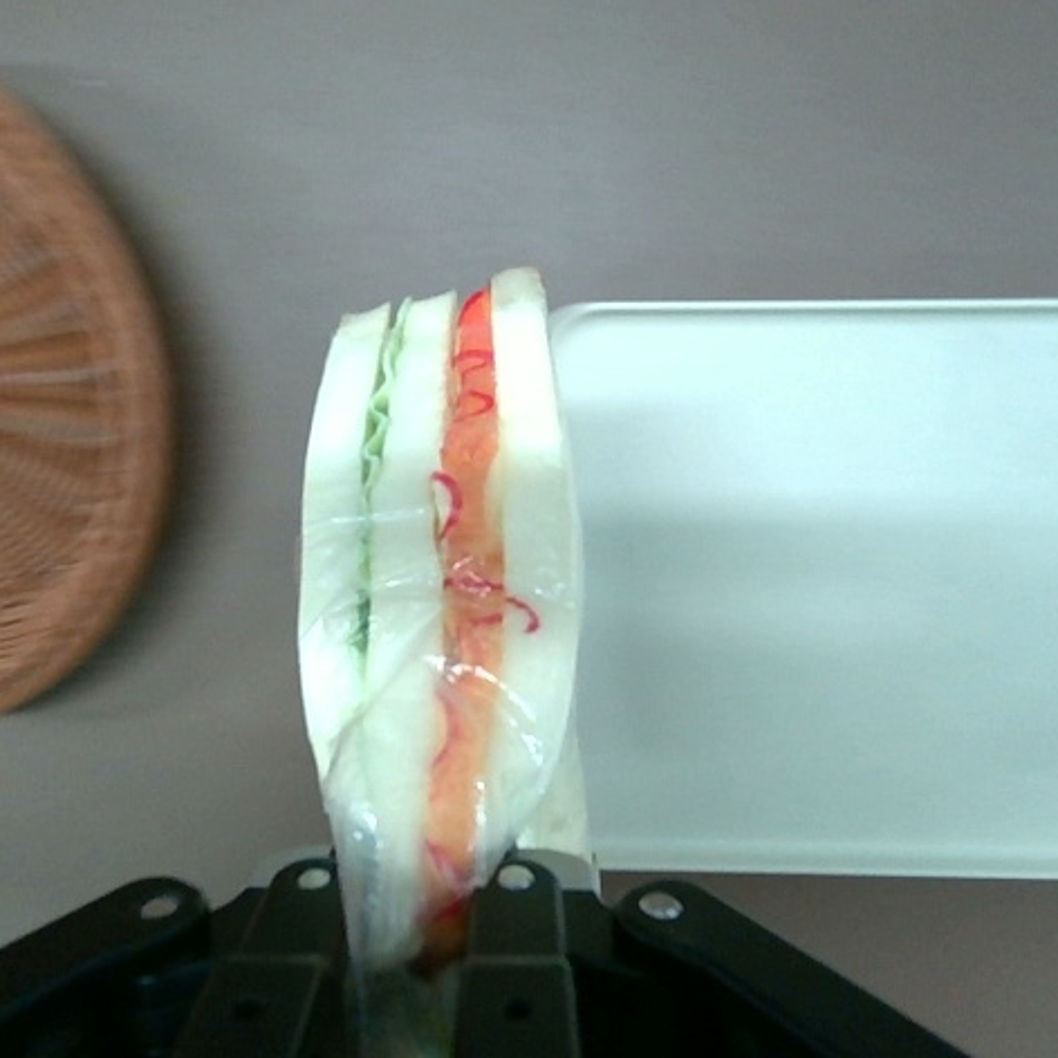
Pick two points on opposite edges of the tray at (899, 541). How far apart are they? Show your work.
True size ≈ 26.3 cm
Edge pixels: (884, 303), (884, 873)
Size in pixels = 873 - 303 = 570 px
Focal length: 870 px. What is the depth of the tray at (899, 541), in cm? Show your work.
Depth = focal length * true size / size in pixels = 870 * 26.3 / 570 = 40.1 cm
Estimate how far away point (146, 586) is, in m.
0.41
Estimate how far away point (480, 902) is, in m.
0.11
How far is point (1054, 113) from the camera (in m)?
0.34
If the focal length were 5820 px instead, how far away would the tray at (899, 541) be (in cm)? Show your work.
Depth = focal length * true size / size in pixels = 5820 * 26.3 / 570 = 268.5 cm
